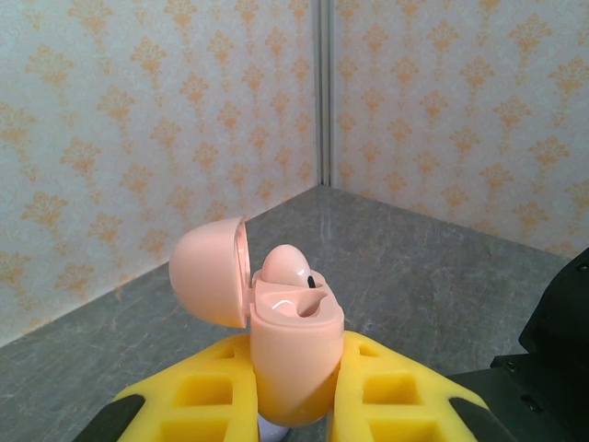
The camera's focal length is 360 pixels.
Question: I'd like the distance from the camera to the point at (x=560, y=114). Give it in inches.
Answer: 23.2 inches

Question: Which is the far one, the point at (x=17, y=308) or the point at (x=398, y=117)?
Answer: the point at (x=398, y=117)

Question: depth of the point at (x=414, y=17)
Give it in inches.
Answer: 26.9 inches

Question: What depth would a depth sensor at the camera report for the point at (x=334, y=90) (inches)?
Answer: 34.2 inches

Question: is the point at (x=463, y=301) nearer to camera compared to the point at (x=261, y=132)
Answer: yes

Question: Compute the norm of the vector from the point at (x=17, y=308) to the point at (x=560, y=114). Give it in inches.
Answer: 35.7 inches

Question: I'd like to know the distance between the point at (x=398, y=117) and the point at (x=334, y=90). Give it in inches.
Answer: 7.0 inches

